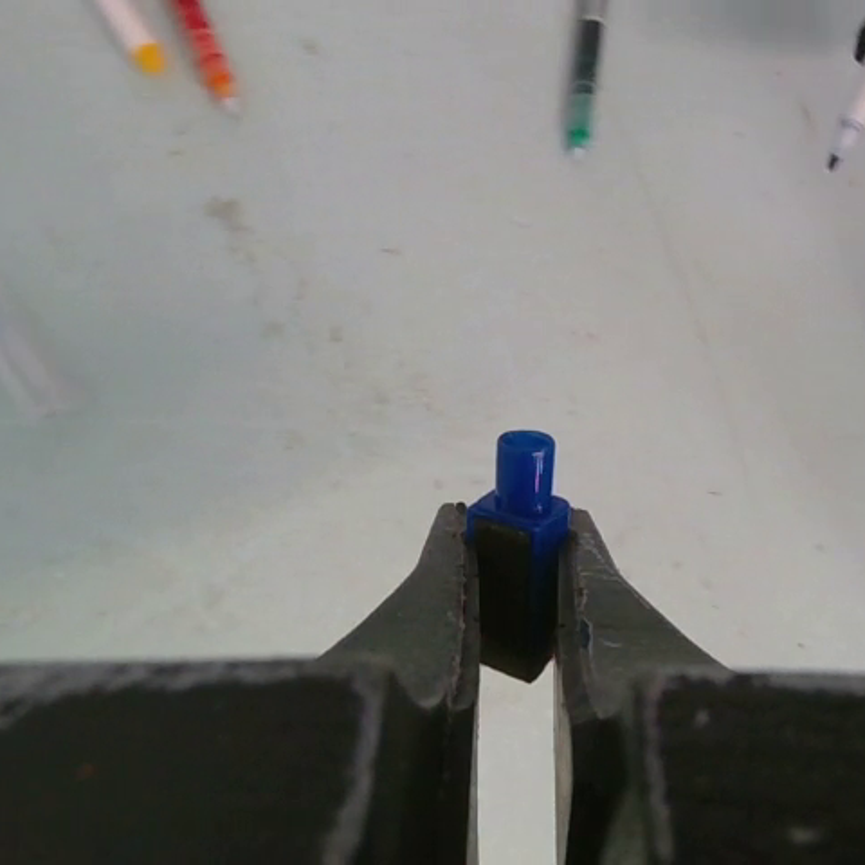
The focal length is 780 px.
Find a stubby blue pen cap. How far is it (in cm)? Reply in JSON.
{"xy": [523, 451], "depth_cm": 11.4}
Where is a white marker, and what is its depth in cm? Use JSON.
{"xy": [853, 116], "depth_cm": 34.1}
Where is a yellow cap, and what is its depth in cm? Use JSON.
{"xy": [146, 54], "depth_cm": 24.2}
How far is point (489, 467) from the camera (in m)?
0.284
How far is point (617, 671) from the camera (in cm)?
7.6
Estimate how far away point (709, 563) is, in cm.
32.4
